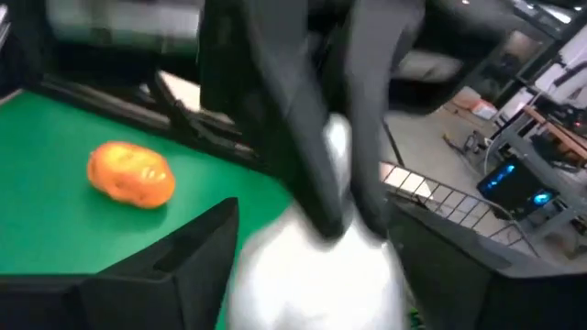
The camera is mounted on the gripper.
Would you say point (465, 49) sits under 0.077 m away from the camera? no
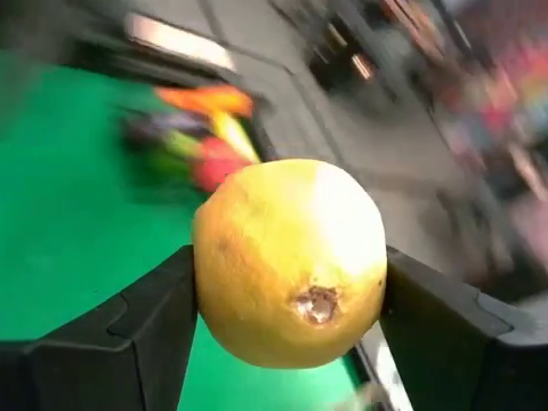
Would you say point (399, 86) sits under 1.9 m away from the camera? no
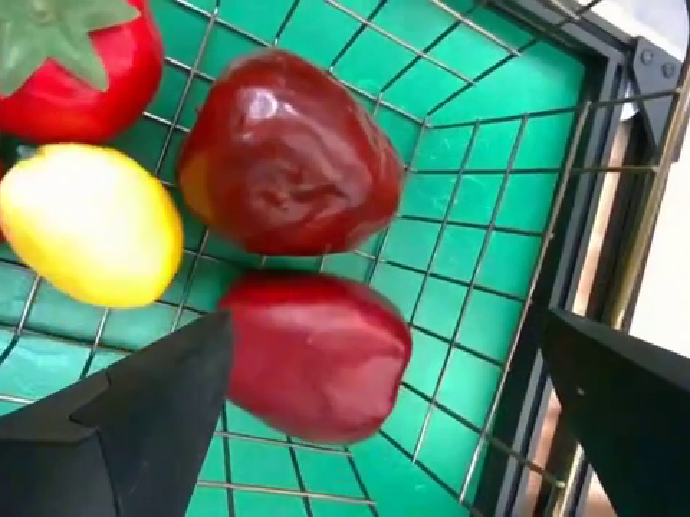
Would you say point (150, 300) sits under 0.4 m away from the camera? yes
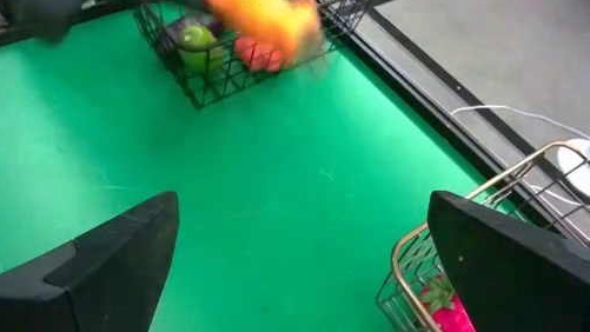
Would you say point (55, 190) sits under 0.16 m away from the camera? no
